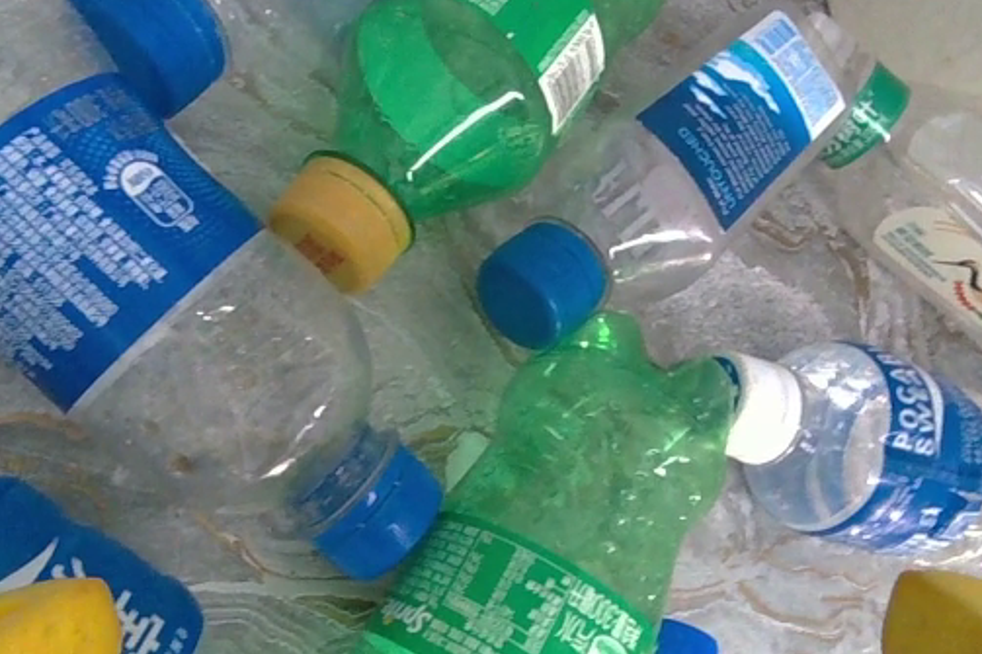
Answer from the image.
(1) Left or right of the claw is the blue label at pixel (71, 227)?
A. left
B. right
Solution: A
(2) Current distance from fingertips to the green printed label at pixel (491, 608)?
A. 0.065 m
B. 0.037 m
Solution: A
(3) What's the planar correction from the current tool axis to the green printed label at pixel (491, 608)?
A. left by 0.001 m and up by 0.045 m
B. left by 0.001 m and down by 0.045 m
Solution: B
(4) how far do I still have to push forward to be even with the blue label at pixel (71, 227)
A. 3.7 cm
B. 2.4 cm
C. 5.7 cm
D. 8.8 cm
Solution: C
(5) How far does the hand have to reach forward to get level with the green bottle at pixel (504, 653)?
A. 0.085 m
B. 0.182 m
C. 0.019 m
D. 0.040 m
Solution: D
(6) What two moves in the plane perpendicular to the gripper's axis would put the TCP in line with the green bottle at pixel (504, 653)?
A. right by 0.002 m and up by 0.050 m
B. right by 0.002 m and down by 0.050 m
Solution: B
